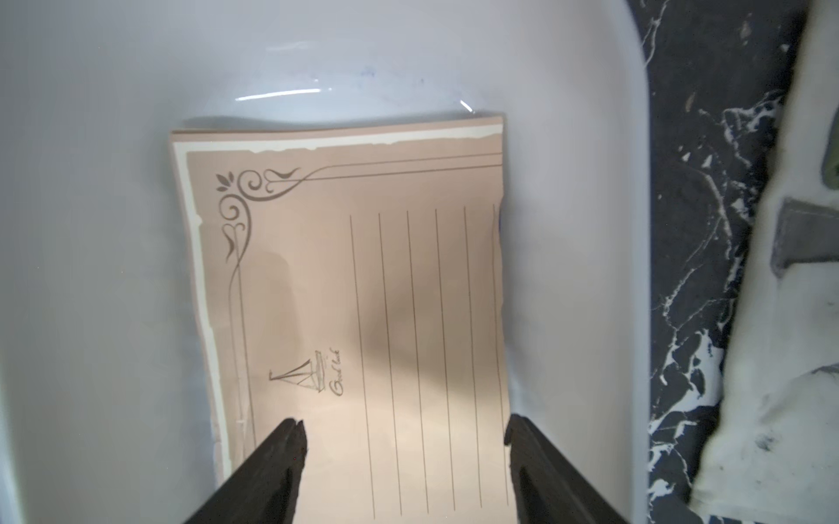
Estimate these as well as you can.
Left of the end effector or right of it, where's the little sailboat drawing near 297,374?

left

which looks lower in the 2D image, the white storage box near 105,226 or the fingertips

the fingertips

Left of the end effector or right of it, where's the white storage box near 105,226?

left

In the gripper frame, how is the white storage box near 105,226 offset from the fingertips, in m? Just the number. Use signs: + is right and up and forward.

-0.124, 0.048, 0.049

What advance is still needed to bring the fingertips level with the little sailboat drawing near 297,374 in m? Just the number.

0.033

